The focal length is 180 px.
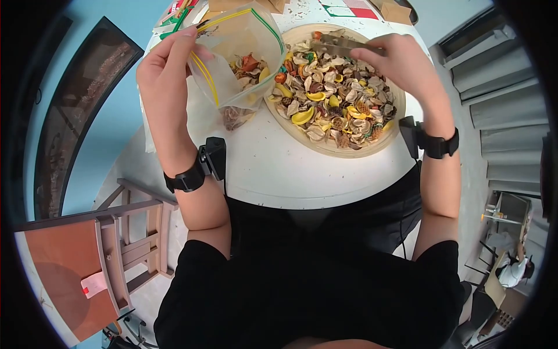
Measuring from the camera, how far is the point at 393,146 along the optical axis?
1.081 ft

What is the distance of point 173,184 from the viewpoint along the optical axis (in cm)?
20.8

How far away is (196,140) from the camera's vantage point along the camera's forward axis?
0.31 m

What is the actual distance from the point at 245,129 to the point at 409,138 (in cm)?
28.8

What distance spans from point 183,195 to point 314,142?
0.23m

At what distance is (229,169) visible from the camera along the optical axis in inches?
12.68

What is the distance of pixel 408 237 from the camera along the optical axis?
0.40m

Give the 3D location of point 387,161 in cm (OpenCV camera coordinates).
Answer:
(22.4, -3.3, 33.6)

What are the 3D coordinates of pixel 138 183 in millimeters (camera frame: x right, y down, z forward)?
(-939, 47, 884)

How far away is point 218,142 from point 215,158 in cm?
2.3

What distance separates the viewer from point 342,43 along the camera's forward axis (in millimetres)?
266

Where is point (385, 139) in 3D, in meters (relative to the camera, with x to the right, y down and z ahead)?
(0.192, -0.069, 0.287)

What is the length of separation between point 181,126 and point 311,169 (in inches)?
9.21

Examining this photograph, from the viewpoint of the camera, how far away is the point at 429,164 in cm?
21.2

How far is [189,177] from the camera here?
0.711ft

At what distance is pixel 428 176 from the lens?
0.22m
